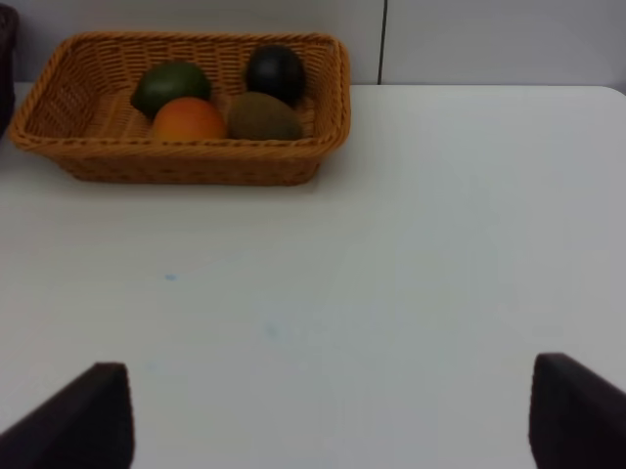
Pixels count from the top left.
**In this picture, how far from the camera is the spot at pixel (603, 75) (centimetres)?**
60.1cm

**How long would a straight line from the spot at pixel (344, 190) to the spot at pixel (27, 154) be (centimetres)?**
29.0cm

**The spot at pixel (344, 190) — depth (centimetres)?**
49.9cm

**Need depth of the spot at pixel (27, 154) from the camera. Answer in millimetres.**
539mm

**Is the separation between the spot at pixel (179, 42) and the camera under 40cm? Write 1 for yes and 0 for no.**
0

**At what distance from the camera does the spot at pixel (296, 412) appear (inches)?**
14.1in

